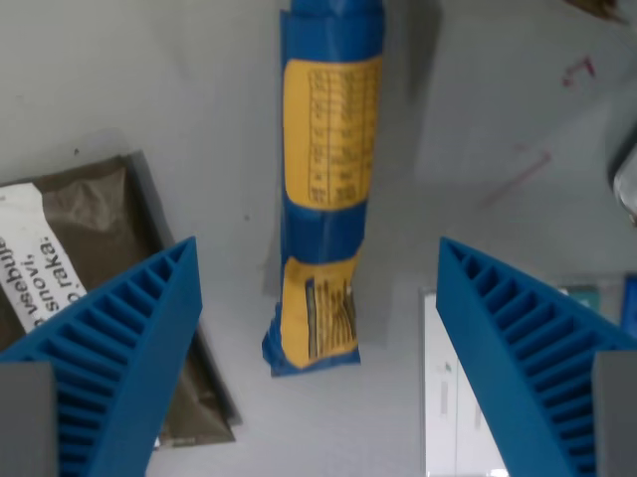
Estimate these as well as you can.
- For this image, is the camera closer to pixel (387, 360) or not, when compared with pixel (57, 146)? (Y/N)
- N
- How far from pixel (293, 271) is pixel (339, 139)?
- about 2.2 inches
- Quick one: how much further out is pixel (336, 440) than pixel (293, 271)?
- about 2.8 inches
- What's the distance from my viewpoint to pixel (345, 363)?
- about 10.0 inches
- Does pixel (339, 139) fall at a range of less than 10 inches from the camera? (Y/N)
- Y
